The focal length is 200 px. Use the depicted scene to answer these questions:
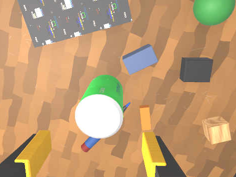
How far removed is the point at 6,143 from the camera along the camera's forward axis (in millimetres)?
422

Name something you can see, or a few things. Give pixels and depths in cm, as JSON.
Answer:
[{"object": "can", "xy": [101, 108], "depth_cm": 26.1}, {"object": "ball", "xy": [214, 5], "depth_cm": 28.5}, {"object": "book", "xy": [70, 3], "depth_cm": 31.5}, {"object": "block", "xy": [140, 59], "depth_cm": 32.3}, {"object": "cube", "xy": [216, 129], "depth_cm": 36.3}]

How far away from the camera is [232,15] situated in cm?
33.9

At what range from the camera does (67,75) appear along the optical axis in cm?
37.5

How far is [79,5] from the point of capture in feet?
1.038

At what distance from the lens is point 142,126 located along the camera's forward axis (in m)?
0.388

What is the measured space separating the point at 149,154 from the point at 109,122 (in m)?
0.187

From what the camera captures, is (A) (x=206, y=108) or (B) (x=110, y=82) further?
(A) (x=206, y=108)

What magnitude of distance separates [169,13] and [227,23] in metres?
0.098

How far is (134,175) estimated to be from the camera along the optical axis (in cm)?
43.8

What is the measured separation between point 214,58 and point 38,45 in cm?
30.7

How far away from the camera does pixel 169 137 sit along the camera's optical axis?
16.10 inches

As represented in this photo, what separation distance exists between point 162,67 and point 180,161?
207 millimetres

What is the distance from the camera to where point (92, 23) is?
12.74 inches

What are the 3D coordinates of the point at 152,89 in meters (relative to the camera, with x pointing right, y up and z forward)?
(0.066, -0.003, 0.380)

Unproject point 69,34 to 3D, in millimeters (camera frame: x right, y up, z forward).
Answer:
(-80, 90, 329)
